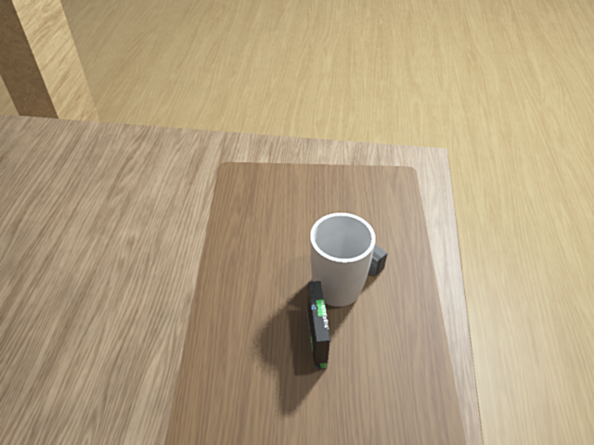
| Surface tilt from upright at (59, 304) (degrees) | 90 |
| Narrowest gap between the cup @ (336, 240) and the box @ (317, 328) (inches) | 0.3 |
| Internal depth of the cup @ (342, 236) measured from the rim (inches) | 4.0 |
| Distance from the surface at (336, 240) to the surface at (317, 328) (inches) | 5.6 |
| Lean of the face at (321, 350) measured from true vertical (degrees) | 0 |
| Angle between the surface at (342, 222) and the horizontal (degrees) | 90 |
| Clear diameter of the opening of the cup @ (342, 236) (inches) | 2.8 |
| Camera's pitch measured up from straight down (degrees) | 42 |
